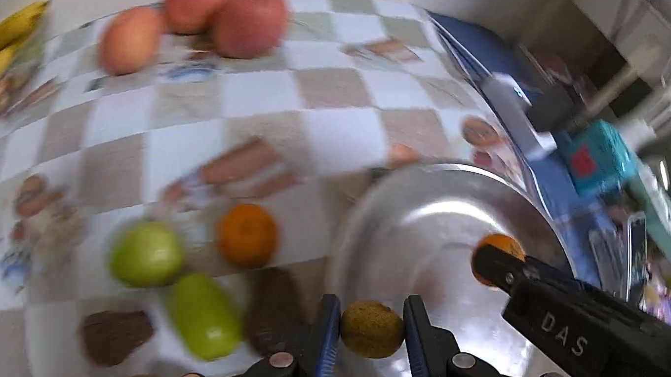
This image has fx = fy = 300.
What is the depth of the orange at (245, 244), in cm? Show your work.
True size: about 3.8 cm
Edge pixels: (244, 267), (248, 203)
Size in the image = sqrt((248 - 244)^2 + (267 - 203)^2) = 64 px
Depth = focal length * true size / size in the image = 300 * 3.8 / 64 = 17.8 cm
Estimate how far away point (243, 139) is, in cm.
21.1
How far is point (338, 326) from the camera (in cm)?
11.3
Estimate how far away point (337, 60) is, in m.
0.283
